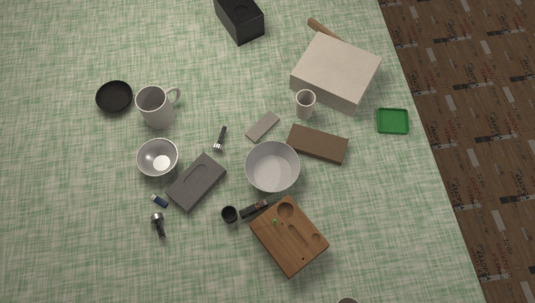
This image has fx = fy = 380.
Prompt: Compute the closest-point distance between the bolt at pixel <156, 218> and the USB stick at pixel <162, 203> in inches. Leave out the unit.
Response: 0.6

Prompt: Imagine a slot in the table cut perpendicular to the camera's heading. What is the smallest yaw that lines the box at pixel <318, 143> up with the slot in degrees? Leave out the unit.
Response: 19

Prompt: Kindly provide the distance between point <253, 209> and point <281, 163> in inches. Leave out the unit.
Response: 5.4

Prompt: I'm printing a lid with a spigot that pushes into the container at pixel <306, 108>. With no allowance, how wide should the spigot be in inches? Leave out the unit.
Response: 1.7

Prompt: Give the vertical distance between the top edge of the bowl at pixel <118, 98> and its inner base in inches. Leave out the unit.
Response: 0.9

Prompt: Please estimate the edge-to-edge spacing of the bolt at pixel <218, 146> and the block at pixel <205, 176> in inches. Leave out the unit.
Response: 0.8

